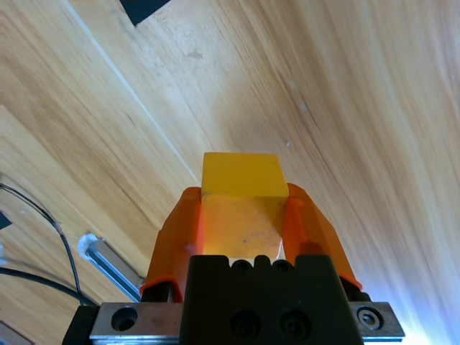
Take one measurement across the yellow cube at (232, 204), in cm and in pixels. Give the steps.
Actual size ≈ 3.6 cm
Edges: (202, 204), (284, 206)
Apparent size = √((284 - 202)² + (206 - 204)²) = 82 px
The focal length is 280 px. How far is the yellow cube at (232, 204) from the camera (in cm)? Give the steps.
Depth = focal length × actual size / apparent size = 280 × 3.6 / 82 = 12.3 cm
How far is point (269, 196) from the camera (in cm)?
12.1
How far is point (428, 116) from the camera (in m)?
0.205
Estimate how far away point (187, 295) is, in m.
0.071
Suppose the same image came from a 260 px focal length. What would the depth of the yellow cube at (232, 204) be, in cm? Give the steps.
Depth = focal length × actual size / apparent size = 260 × 3.6 / 82 = 11.4 cm
